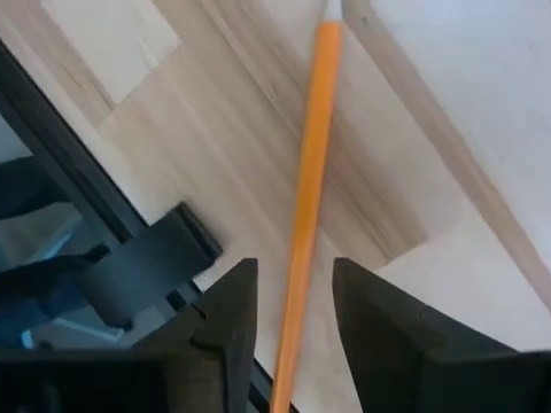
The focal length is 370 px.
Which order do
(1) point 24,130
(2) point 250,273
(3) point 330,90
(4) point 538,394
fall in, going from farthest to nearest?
(1) point 24,130 > (3) point 330,90 > (2) point 250,273 > (4) point 538,394

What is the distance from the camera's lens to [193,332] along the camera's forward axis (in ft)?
0.207

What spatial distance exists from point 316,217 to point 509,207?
0.196 feet

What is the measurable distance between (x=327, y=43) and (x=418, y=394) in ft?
0.312

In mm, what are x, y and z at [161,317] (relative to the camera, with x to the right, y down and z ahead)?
(-46, 45, 148)

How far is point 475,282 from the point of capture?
0.415 feet

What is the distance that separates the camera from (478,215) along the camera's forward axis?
12.1cm

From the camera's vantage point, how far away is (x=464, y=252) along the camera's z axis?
0.409ft

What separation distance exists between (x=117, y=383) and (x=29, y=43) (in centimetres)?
14.3

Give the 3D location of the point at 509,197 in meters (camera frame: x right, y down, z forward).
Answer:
(0.072, -0.003, 0.118)

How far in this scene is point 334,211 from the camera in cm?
12.8

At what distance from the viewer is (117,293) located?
142mm

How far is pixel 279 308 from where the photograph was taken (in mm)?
142

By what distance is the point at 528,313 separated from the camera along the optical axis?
12.6cm

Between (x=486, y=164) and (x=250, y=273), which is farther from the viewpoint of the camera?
(x=486, y=164)

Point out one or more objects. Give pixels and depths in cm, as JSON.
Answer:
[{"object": "slim orange pencil", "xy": [307, 196], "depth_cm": 12.5}]

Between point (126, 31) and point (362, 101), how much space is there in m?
0.082

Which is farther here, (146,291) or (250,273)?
(146,291)
